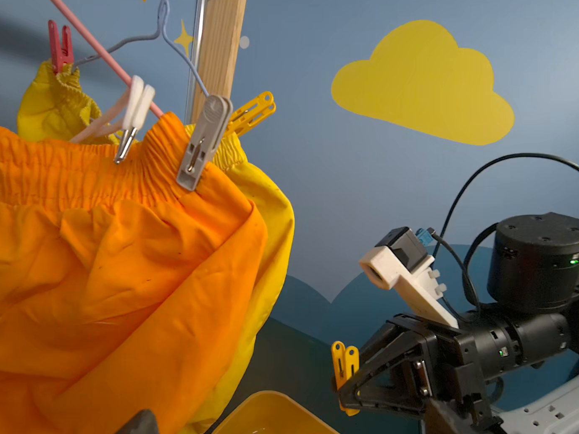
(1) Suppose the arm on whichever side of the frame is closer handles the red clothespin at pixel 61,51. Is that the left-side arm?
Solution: Yes.
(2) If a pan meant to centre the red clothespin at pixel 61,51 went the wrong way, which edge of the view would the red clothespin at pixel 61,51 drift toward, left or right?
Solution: Left.
